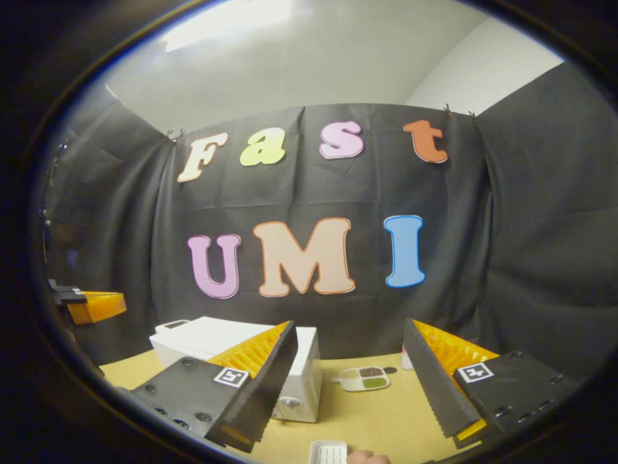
The camera sees the surface at [303, 99] at a depth of 1.808 m.
Relative to the camera, the surface at [288, 225] sits at a depth of 0.805 m.
The distance from the camera to the surface at [324, 92] exceeds that to the surface at [301, 154] by 0.848 m.
Straight-line distance, the surface at [288, 225] to the surface at [324, 92]: 1.870 m.
The distance separating the surface at [301, 154] and the surface at [303, 99] is roughly 1.548 m.
The camera is separated from the surface at [299, 292] by 0.752 m.
The surface at [523, 272] lies at roughly 0.457 m from the camera.
The actual distance between the surface at [299, 292] and the surface at [523, 272] is close to 0.908 m.
